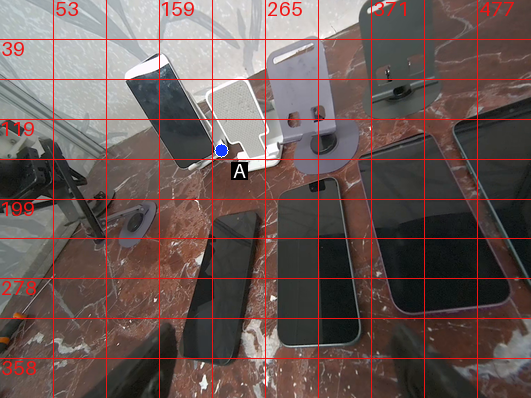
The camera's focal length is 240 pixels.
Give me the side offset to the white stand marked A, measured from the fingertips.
left 9.0cm

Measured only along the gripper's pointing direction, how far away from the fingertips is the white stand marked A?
31.8cm

